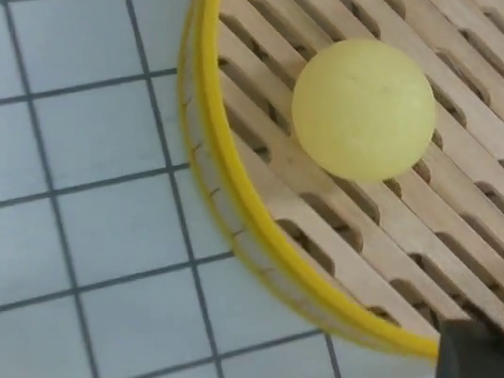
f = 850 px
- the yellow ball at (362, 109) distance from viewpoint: 299 millimeters
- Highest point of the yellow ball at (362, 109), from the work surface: 67 millimeters
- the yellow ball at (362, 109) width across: 54 millimeters
